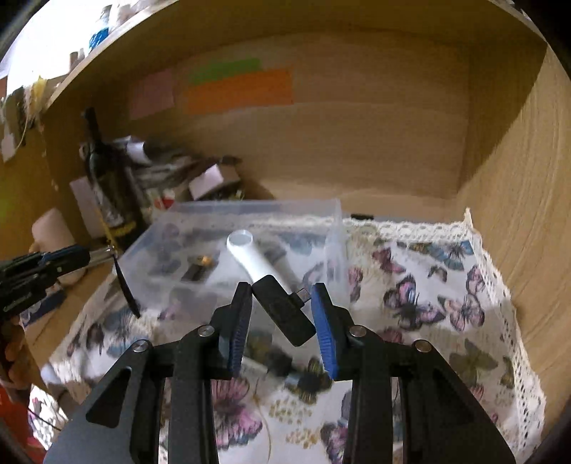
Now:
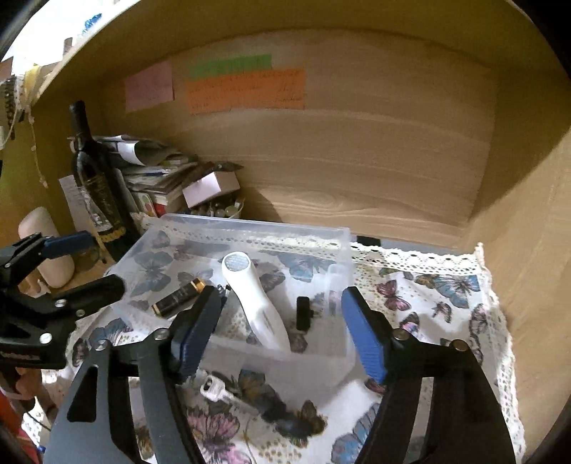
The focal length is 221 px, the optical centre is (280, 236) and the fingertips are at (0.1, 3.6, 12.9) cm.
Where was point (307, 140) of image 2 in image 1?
[297, 131]
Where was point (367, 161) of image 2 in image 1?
[353, 144]
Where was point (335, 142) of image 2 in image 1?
[322, 130]
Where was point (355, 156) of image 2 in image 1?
[342, 141]
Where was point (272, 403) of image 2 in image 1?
[280, 361]
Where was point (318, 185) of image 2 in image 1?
[311, 170]
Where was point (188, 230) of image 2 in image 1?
[195, 220]
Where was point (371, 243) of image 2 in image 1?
[364, 218]
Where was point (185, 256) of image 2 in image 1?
[193, 242]
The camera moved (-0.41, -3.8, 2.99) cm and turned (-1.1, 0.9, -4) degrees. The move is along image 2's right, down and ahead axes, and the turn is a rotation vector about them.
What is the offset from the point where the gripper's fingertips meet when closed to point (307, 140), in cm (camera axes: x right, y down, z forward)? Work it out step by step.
Match in image 1: (297, 131)
Lens distortion: too large to triangulate
Depth ≈ 31.4 cm
Right of the camera ≈ 4.1 cm
Down from the camera ≈ -14.7 cm
From the fingertips = (right, down, depth) − fingertips = (4.1, -14.7, 31.4) − (0.1, 3.6, 12.9) = (4.0, -18.3, 18.5) cm
Would the fingertips close on that exact spot? no
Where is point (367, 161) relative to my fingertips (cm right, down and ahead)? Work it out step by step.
Match in image 1: (353, 144)
Lens distortion: too large to triangulate
Depth ≈ 30.7 cm
Right of the camera ≈ 13.4 cm
Down from the camera ≈ -11.6 cm
From the fingertips = (right, down, depth) − fingertips = (13.4, -11.6, 30.7) − (0.1, 3.6, 12.9) = (13.3, -15.2, 17.8) cm
Would the fingertips close on that exact spot? no
